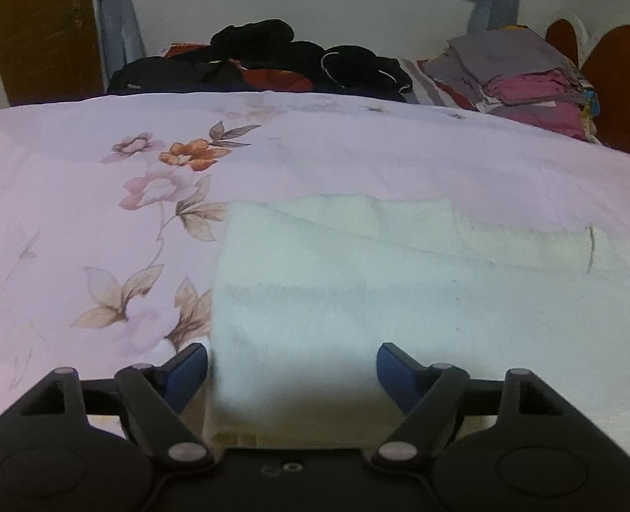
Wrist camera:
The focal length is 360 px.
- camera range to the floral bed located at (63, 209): 23 centimeters
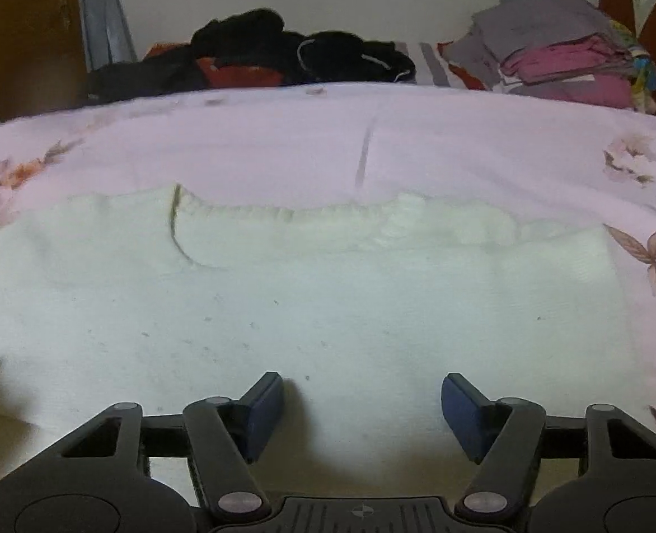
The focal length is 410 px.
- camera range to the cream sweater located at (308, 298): 20 centimeters
